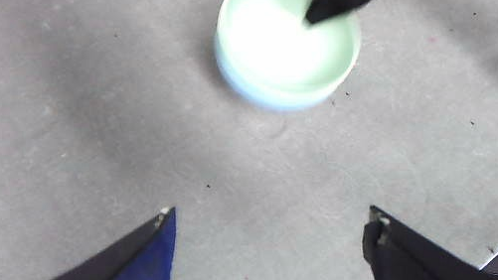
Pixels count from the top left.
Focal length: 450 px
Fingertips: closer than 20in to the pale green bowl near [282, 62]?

yes

